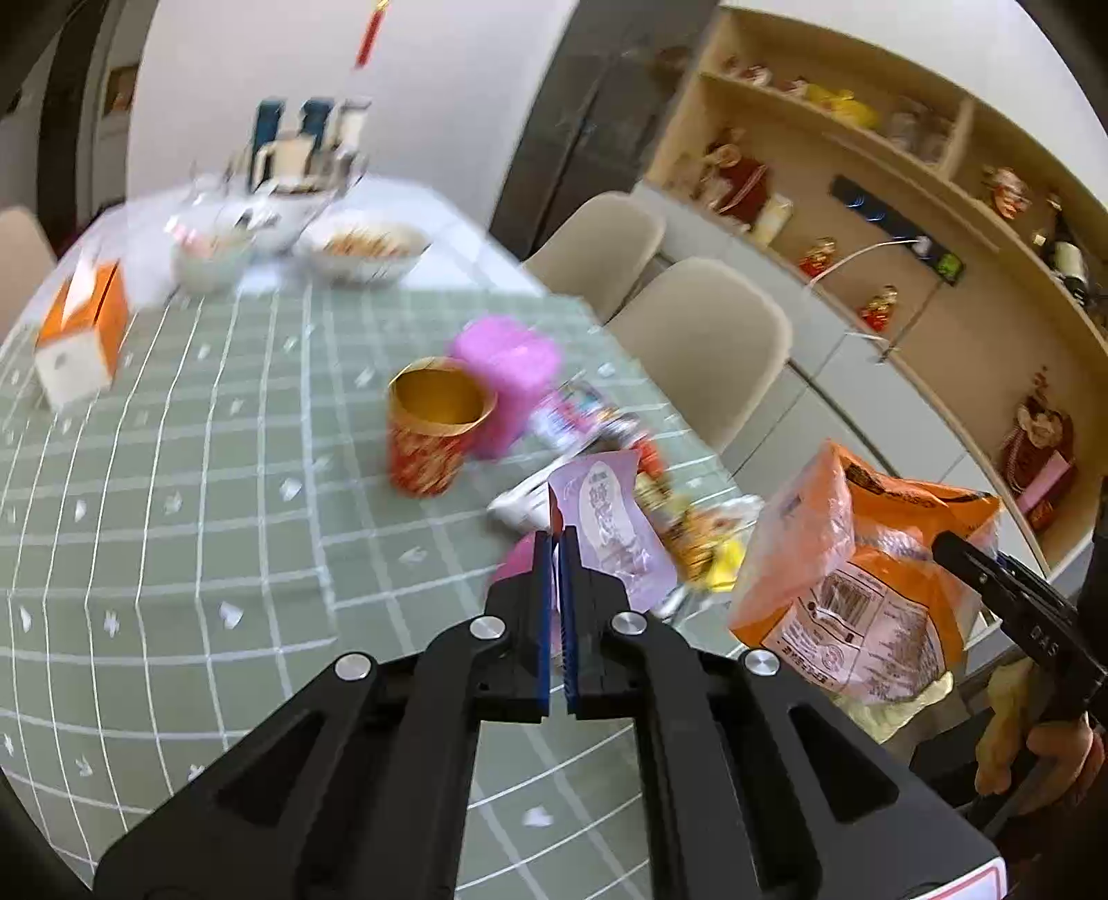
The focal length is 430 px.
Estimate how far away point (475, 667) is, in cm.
6.8
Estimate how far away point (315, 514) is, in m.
0.263
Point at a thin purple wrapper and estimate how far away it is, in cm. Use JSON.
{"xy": [613, 527], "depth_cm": 15.4}
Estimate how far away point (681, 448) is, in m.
0.477
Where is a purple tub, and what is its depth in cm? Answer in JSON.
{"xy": [510, 381], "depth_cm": 30.0}
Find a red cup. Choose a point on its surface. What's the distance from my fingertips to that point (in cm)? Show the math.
Where the fingertips would meet: pixel (549, 552), depth ≈ 13.1 cm
Red cup: pixel (433, 430), depth ≈ 25.4 cm
Ahead = object depth - fingertip depth = 25.4 - 13.1 = 12.3 cm
Right of the fingertips ≈ -7.1 cm
Down from the fingertips ≈ -4.2 cm
Distance = √(ahead² + right² + down²) = √(12.3² + (-7.1)² + (-4.2)²) = 14.8 cm
